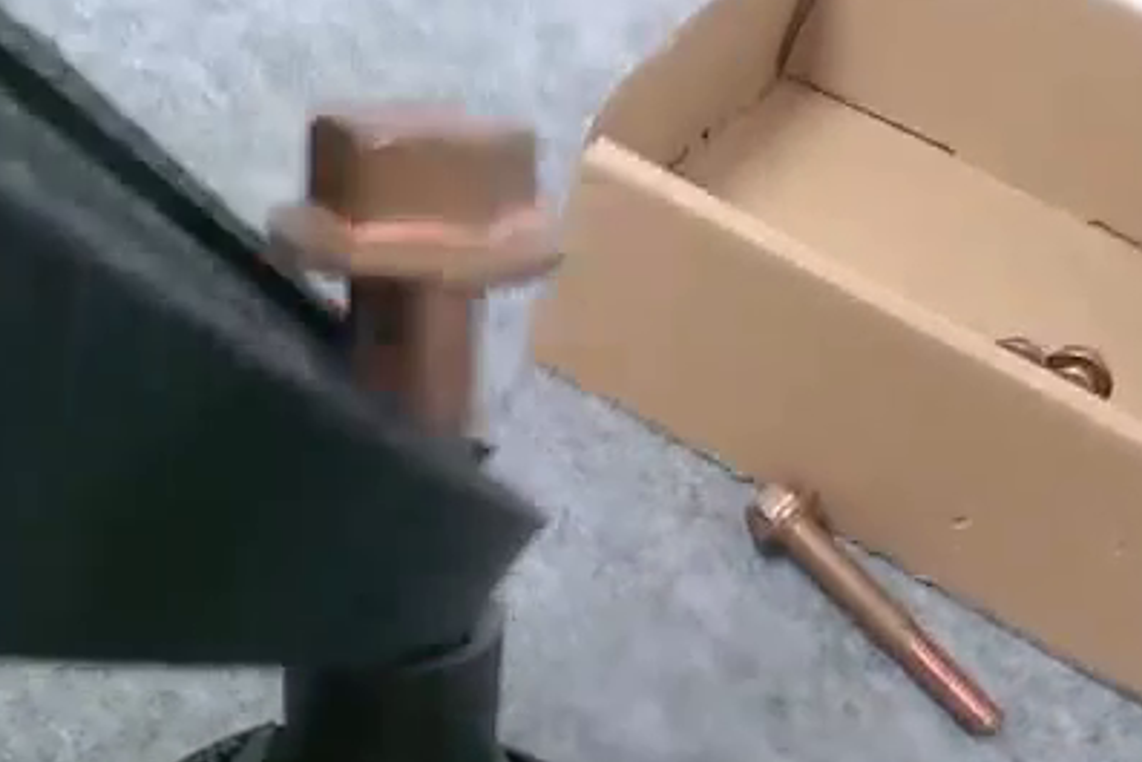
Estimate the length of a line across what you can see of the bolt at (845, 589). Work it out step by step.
True size ≈ 7.5 cm
Edges: (757, 490), (974, 735)
Apparent size = √((974 − 757)² + (735 − 490)²) = 327 px
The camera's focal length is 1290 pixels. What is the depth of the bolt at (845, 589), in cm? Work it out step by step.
Distance = focal length × true size / apparent size = 1290 × 7.5 / 327 = 29.6 cm
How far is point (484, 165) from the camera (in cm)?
8.9
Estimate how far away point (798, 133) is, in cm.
42.9
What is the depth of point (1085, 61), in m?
0.400
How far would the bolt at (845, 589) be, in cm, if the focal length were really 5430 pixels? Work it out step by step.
Distance = focal length × true size / apparent size = 5430 × 7.5 / 327 = 124.5 cm
